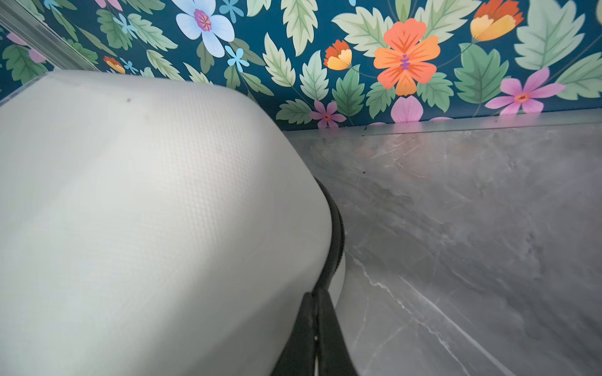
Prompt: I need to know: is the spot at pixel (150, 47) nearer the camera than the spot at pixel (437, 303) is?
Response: no

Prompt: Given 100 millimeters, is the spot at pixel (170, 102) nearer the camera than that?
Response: yes

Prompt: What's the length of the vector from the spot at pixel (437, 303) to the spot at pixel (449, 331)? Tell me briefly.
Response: Looks like 19 millimeters.

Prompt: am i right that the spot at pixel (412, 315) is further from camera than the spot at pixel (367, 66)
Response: no

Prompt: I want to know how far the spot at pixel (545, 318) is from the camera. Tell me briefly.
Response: Estimated at 155 millimeters.

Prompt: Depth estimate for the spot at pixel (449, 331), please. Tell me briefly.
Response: 169 millimeters or so.

